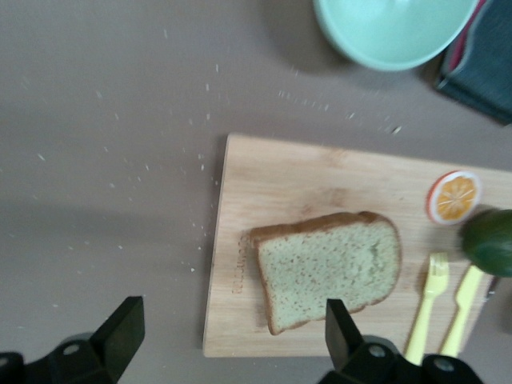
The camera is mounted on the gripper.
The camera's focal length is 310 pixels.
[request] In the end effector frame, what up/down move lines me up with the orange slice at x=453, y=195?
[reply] 41 millimeters up.
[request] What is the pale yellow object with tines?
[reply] It is a fork.
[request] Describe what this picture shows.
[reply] A robot gripper is over a grey surface with a wooden board holding a slice of bread, an orange slice, a dark green object and yellow cutlery, with a mint green bowl and a dark folded item nearby.
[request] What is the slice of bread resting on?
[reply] A wooden cutting board
